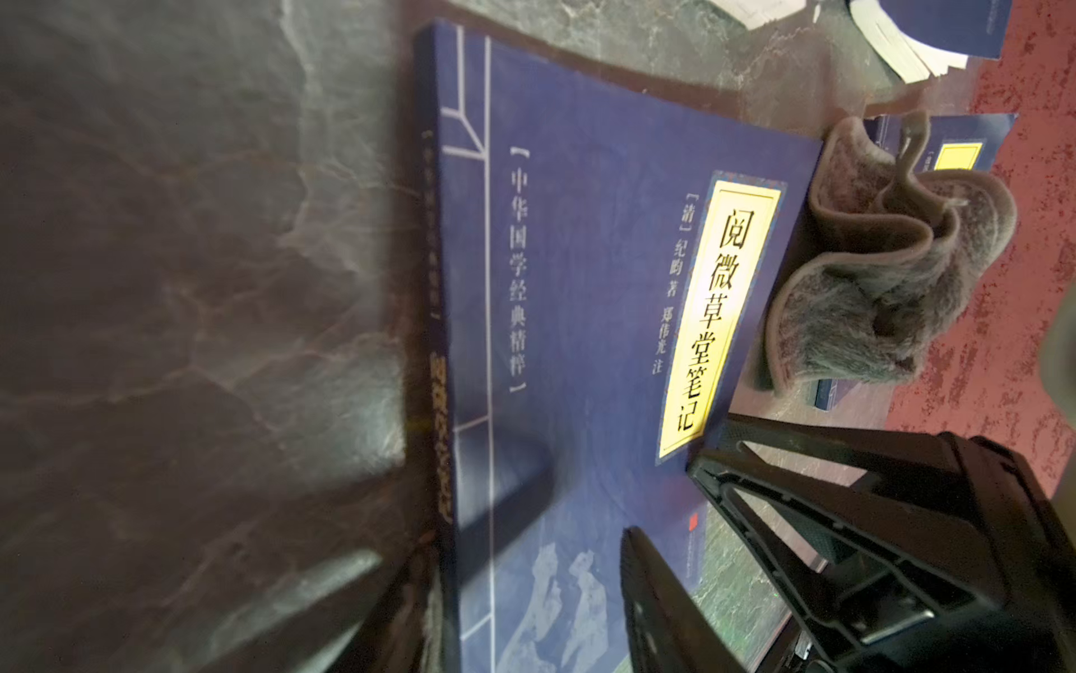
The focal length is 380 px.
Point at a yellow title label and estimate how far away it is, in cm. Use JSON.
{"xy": [741, 211], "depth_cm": 12.6}
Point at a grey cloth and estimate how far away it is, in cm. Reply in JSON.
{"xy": [913, 232], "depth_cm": 16.9}
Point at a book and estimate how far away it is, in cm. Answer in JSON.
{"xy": [614, 208], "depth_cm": 9.4}
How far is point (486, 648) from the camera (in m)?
0.103
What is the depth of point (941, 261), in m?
0.174
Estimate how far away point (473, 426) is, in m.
0.087
